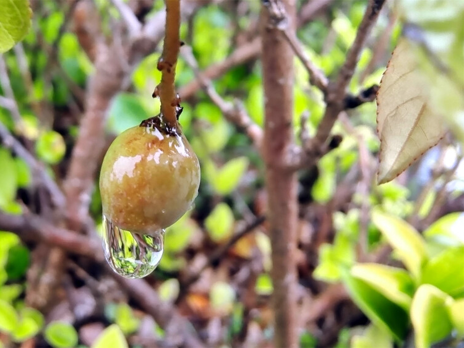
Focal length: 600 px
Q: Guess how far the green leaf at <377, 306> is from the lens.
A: In this image, the depth of the green leaf at <377, 306> is roughly 9.5 cm.
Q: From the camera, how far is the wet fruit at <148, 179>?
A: Looking through the camera, the wet fruit at <148, 179> is about 5.4 cm away.
